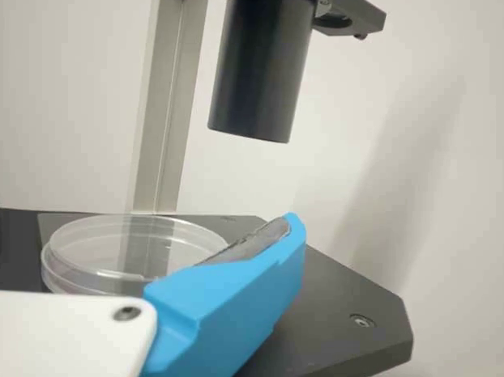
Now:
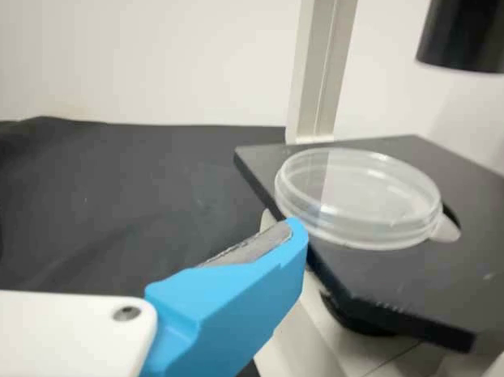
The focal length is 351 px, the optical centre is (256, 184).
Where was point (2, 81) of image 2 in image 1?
out of view
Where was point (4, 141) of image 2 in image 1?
out of view
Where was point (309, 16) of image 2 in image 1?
[150, 10]
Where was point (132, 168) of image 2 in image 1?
out of view
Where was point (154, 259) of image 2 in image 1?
out of view
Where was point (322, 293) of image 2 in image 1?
hidden
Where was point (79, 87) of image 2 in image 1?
out of view
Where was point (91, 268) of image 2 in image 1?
out of view
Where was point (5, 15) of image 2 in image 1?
out of view
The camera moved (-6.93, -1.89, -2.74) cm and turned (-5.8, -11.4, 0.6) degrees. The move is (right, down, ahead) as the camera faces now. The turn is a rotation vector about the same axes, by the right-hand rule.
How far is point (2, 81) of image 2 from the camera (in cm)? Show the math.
In image 1: out of view, so can't triangulate
Depth by eye ≈ 90.3 cm
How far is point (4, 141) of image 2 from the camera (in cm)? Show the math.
In image 1: out of view, so can't triangulate
Depth by eye ≈ 78.3 cm
